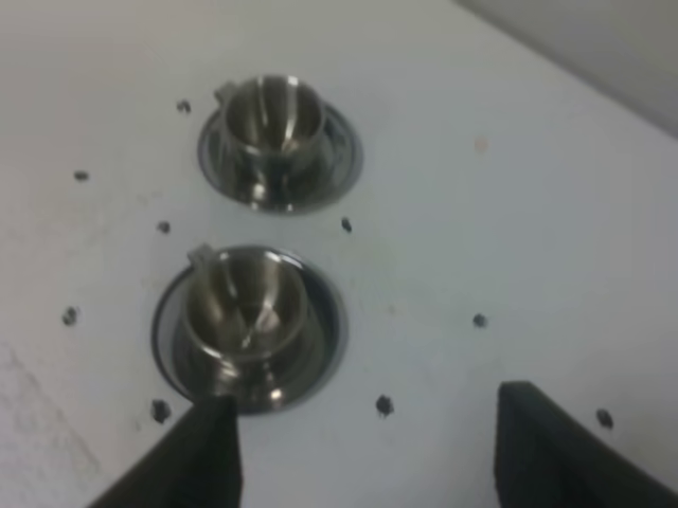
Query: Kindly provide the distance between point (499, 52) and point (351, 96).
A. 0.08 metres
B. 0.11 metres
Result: B
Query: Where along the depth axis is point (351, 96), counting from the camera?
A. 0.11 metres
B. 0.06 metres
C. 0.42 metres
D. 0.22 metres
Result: C
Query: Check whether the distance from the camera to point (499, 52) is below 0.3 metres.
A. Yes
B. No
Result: B
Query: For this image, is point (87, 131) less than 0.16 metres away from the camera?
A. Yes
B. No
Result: B
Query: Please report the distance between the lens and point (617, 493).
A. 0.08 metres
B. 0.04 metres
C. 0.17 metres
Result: A
